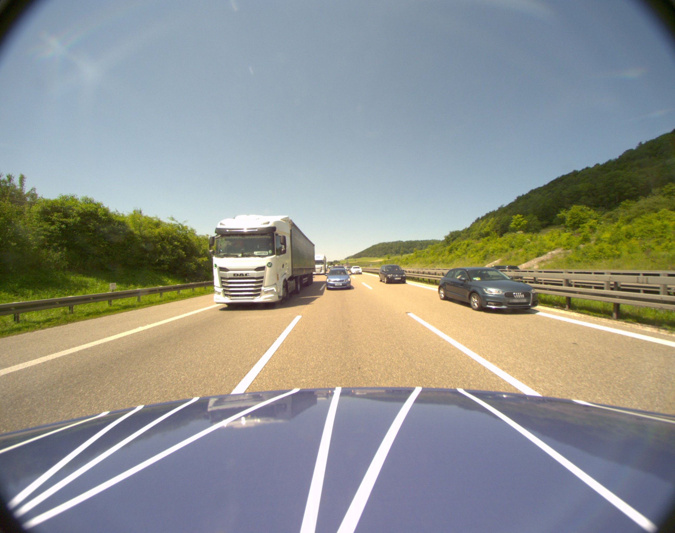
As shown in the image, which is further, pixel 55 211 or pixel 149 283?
pixel 149 283

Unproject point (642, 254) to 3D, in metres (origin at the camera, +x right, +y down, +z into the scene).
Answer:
(31.79, -1.50, 24.86)

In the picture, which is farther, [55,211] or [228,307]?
[55,211]

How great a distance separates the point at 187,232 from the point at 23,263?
9458mm

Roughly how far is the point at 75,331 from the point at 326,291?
1137 centimetres

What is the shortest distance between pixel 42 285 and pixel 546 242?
58.2m

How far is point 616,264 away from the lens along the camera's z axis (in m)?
25.6

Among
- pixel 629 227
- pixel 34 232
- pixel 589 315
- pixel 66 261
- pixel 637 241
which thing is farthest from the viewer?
pixel 629 227

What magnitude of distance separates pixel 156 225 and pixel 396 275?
19268mm

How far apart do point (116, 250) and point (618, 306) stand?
22122 mm

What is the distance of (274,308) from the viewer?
10025 millimetres

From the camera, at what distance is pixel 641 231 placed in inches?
1108

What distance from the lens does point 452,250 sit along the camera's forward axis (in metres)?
76.7

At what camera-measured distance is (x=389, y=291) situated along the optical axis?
15156 mm

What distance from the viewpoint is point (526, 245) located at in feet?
143

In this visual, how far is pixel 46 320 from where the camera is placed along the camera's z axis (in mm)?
7405

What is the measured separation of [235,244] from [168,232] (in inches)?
476

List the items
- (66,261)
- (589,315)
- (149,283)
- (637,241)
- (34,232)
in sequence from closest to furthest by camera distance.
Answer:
(589,315) < (34,232) < (66,261) < (149,283) < (637,241)

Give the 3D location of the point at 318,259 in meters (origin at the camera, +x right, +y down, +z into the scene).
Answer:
(-4.07, -1.83, 47.08)

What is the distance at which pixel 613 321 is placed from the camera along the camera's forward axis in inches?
252

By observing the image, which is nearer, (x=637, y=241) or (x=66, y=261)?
(x=66, y=261)

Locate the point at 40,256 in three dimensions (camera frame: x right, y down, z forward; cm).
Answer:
(-1374, -58, 1092)

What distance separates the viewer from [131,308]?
9801 mm
